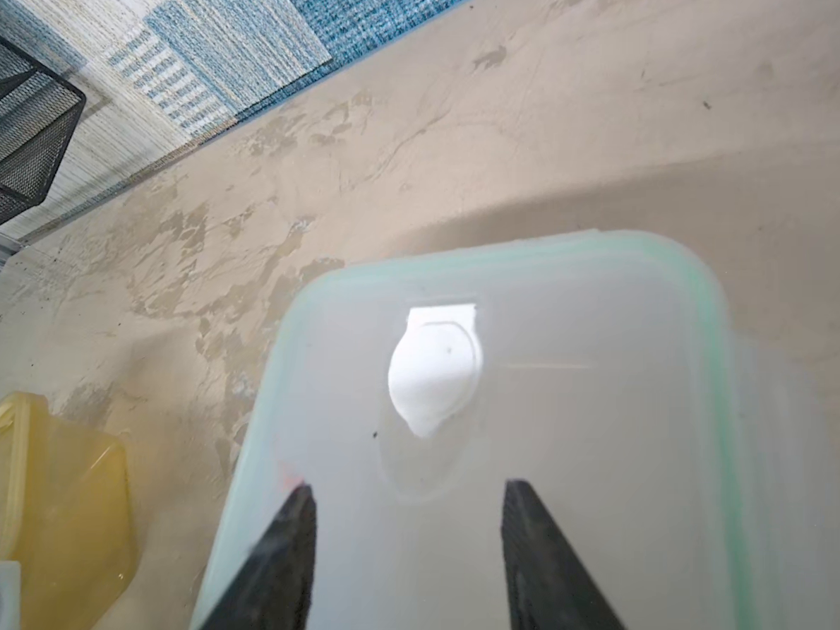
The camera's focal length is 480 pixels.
Need to know: does aligning with the amber box at 49,489 require a leftward move of the jaws? Yes
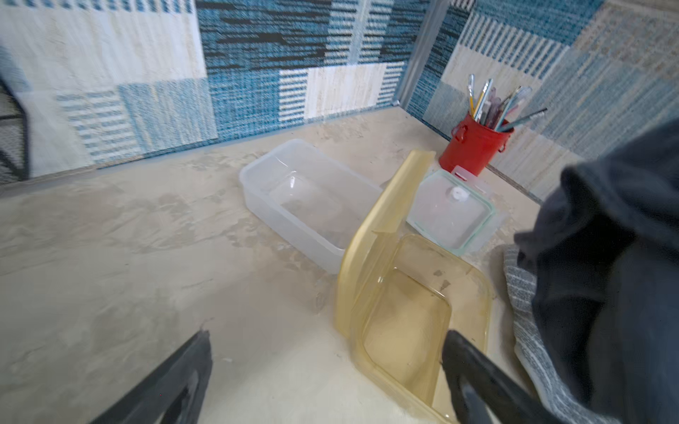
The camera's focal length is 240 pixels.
Need to know: does aligning with the amber box at 404,322 require a leftward move of the jaws? No
